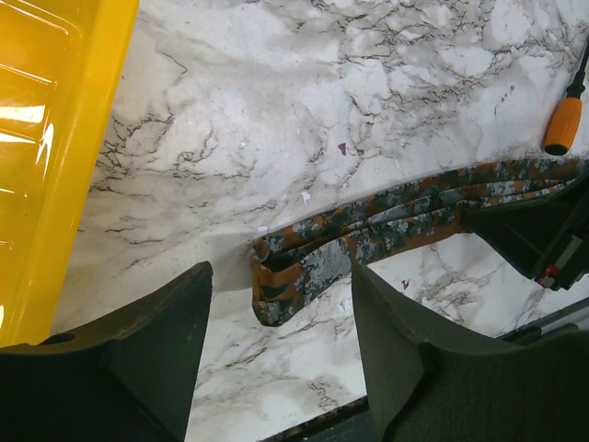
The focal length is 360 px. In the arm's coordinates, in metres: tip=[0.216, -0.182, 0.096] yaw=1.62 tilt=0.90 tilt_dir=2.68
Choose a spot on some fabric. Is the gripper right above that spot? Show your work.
Fabric: at (301, 258)
Spot straight below the gripper: (213, 242)
Gap right in the picture ≈ 0.052 m
Gap up in the picture ≈ -0.013 m
Picture right, in the arm's axes = (cos(yaw), sin(yaw)) = (cos(1.62), sin(1.62)) = (-0.049, 0.999)
Picture up, in the arm's axes = (-sin(yaw), cos(yaw)) = (-0.999, -0.049)
Move = gap right × picture right + gap up × picture up = 0.052 × (-0.049, 0.999) + (-0.013) × (-0.999, -0.049) = (0.010, 0.053) m
New position = tip + move = (0.216, -0.182) + (0.010, 0.053) = (0.226, -0.129) m
Distance to move = √(0.010² + 0.053²) = 0.054 m
Lined up (within 0.02 m)? 0.054 ≥ 0.02, so no
